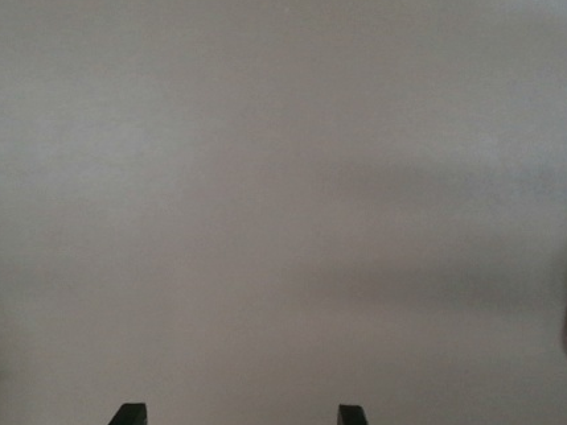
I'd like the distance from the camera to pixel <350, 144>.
46.6 cm

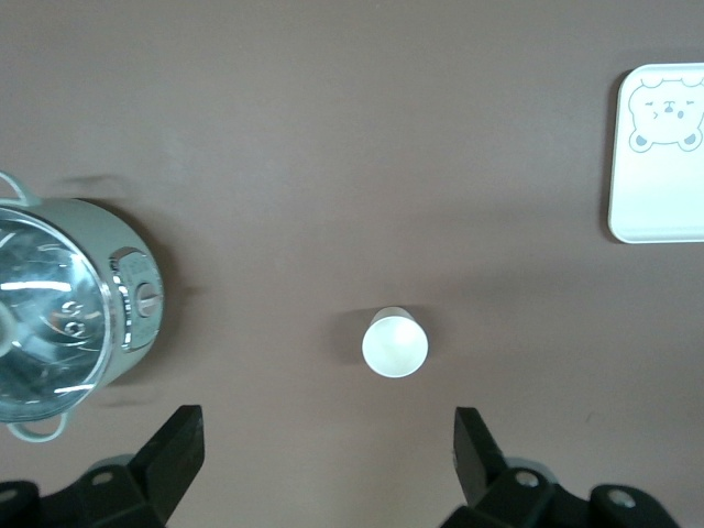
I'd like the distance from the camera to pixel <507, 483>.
10.3 cm

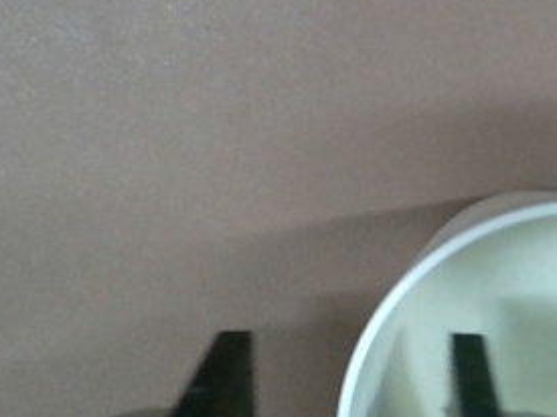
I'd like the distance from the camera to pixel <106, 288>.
21.7 cm

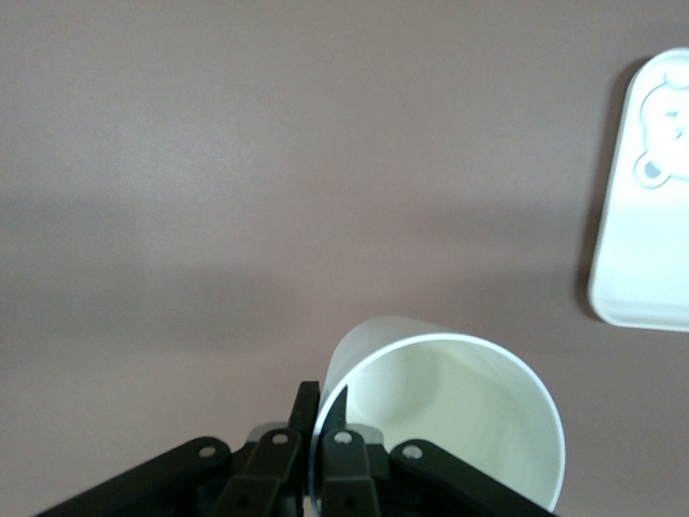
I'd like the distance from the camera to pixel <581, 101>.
33.3 cm

